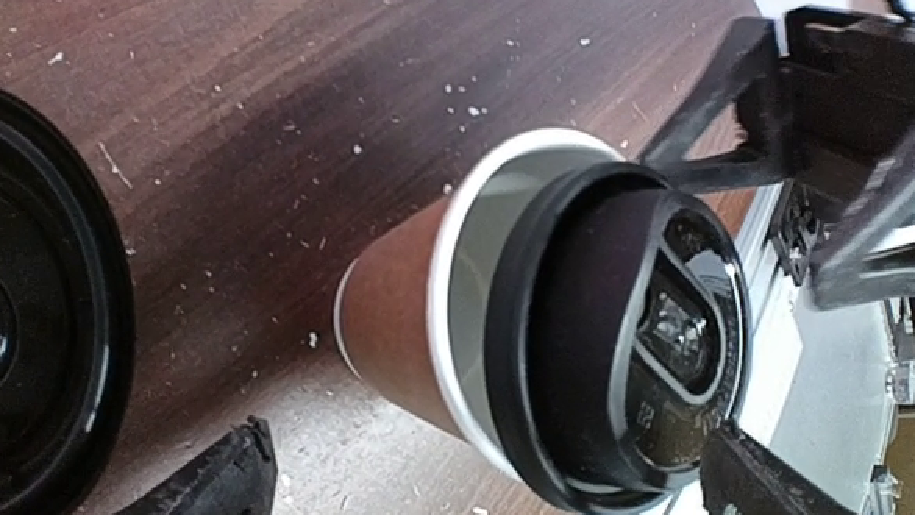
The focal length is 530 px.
### Relative to where the hand is now, is the black dome lid seen at column 50, row 286 left or right?
left

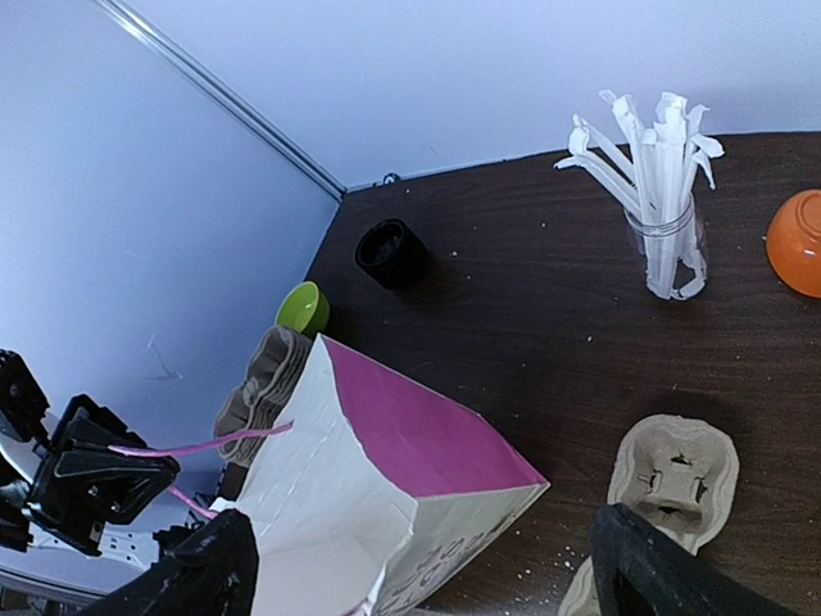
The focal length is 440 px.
### Relative to where the hand is now, is the orange bowl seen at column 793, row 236 left or right?
right

